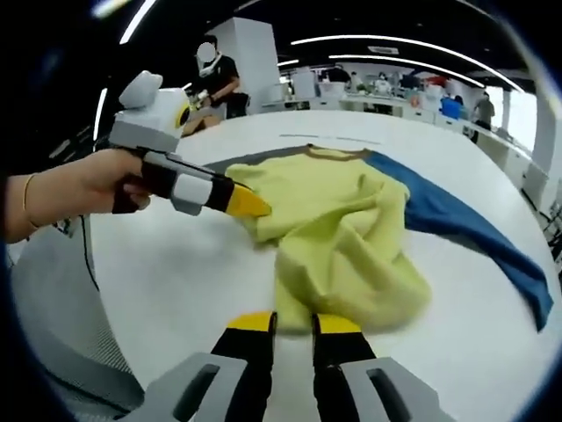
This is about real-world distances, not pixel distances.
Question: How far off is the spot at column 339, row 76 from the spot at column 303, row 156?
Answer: 433.6 cm

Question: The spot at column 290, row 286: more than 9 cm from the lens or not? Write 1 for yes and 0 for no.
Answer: 1

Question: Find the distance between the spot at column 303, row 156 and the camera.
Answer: 33.9 cm

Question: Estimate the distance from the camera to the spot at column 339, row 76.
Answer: 305.1 cm

